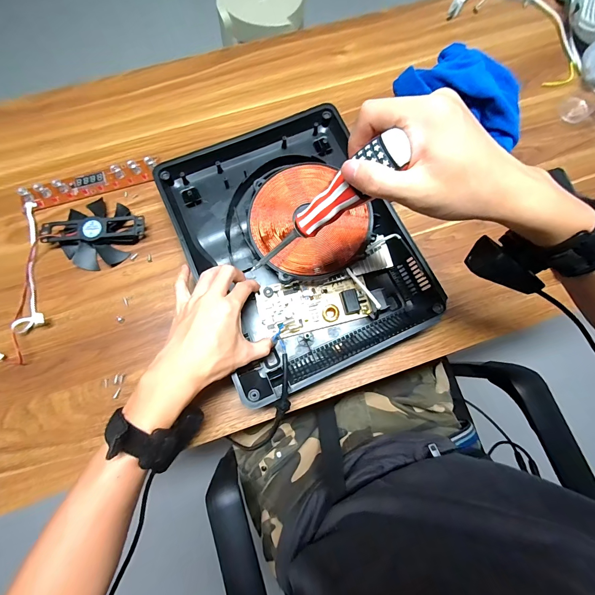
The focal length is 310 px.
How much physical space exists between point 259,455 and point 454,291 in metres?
0.427

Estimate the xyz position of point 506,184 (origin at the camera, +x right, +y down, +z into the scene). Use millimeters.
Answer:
(142, -77, 211)

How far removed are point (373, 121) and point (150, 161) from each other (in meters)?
0.383

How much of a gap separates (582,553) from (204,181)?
1.752 feet

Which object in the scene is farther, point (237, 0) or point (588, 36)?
point (237, 0)

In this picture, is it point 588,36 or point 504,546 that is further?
point 588,36

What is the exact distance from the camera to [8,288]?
0.421 meters

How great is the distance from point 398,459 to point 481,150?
0.462 m

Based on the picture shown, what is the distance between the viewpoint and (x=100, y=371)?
1.361 feet

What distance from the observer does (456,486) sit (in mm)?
358

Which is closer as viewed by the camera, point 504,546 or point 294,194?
point 504,546

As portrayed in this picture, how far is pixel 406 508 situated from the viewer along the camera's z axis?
349 millimetres

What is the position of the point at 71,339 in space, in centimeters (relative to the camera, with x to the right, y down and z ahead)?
(-30.6, 5.6, 42.1)

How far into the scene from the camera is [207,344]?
317mm

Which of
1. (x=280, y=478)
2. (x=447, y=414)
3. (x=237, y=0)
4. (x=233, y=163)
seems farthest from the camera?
(x=237, y=0)

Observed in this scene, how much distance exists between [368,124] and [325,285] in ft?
0.721

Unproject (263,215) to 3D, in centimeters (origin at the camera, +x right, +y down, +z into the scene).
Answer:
(-4.5, -10.8, 40.8)

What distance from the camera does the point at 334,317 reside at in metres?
0.400

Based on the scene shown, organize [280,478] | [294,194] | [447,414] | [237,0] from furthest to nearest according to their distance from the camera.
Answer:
[237,0], [447,414], [280,478], [294,194]

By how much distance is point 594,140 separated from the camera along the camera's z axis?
20.12 inches

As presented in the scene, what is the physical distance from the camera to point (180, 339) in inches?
12.50

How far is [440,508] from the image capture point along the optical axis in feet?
1.062

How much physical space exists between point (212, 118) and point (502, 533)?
0.651 metres
